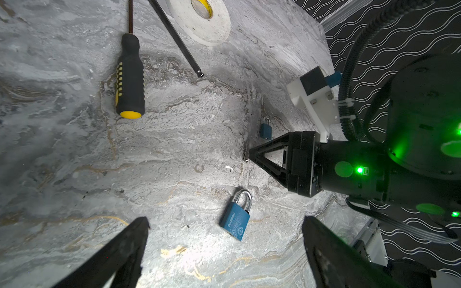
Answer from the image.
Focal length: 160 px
Prompt: Gripper needs to face the white tape roll at [207, 28]. What's the shift across and up/down? In centimeters, please.
Response: 2.8 centimeters to the left / 11.5 centimeters up

Prompt: Is the black-and-yellow screwdriver at [130, 107] beyond where the jaws end up after a 6.4 centimeters advance along their pointing direction? Yes or no?
Response: yes

Prompt: does the gripper need to shift right to line up with the black-and-yellow screwdriver at [130, 107]
Yes or no?
Response: no

Prompt: Give the distance from the end effector fingertips to the blue padlock at [236, 218]. In centimeters, please.
Response: 13.9 centimeters

Prompt: Is the white tape roll at [207, 28] beyond where the jaws end up after a 19 centimeters advance along their pointing direction? Yes or no?
Response: yes

